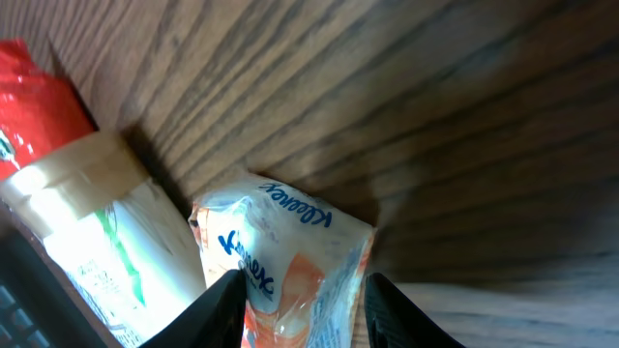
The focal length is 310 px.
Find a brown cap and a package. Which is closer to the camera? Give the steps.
Brown cap: at (89, 173), depth ≈ 12.2 cm
Package: at (269, 232), depth ≈ 9.0 cm
Depths: 9.0 < 12.2
Answer: package
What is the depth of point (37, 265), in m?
0.452
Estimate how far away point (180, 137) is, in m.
0.128
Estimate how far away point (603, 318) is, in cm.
7.2
